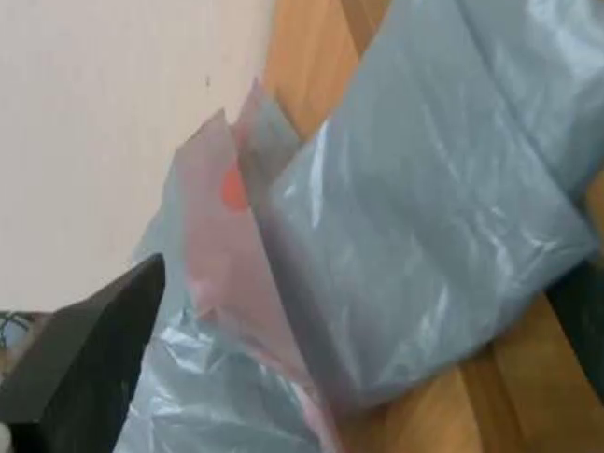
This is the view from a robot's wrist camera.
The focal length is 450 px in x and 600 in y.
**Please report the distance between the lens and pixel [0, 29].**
35 cm.

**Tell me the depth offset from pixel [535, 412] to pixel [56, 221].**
35 cm.

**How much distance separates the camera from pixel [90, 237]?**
48 cm.

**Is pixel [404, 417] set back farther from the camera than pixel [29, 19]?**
No.

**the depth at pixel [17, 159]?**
42 cm.

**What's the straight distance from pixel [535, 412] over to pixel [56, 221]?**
47 cm.

